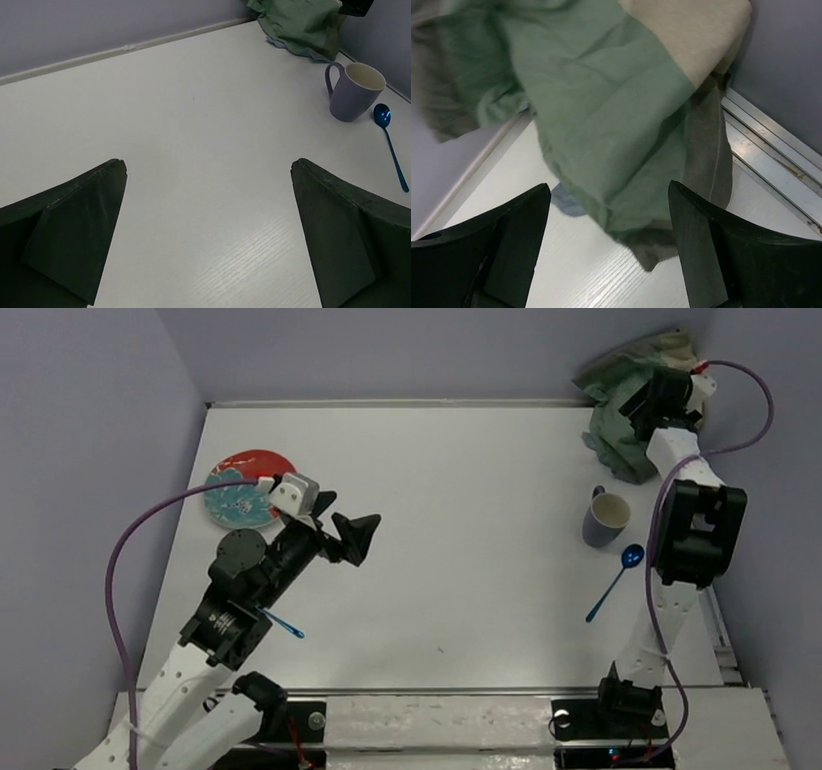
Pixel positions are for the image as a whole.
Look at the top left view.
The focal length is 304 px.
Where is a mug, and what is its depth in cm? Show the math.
Pixel: (354, 89)
Edges: (354, 63), (357, 118)
Size in pixels = sqrt((357 - 354)^2 + (118 - 63)^2) = 55 px
Real size: about 11.1 cm
Depth = focal length * real size / size in pixels = 304 * 11.1 / 55 = 61.4 cm
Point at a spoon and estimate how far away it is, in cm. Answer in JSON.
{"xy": [390, 144], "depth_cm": 60.8}
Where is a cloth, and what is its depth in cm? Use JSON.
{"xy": [299, 5], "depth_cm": 80.0}
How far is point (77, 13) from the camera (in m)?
0.603
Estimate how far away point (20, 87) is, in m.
0.574
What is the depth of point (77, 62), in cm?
65.4
